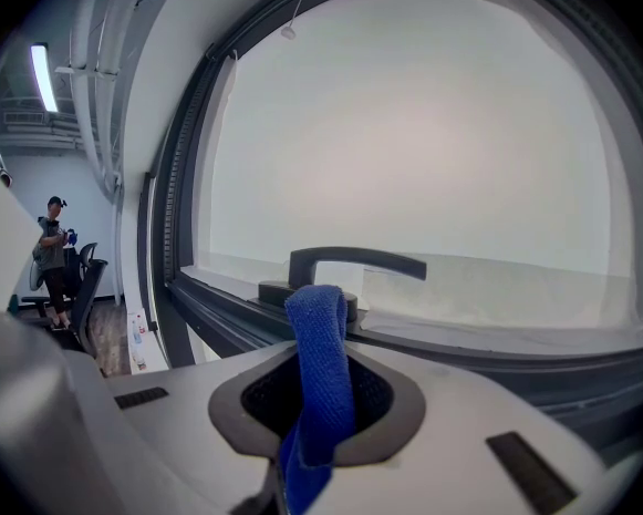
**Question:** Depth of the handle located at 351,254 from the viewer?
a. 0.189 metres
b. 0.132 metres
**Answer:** b.

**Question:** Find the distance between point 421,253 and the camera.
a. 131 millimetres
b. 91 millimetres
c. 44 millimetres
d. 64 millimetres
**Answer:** a.

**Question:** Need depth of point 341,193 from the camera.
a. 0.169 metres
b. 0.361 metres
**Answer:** a.

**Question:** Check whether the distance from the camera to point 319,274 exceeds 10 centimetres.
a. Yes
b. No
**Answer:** a.

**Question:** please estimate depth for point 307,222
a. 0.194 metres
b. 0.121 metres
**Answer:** a.

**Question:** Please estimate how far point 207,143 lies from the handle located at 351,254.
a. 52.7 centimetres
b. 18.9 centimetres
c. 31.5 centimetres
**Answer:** a.

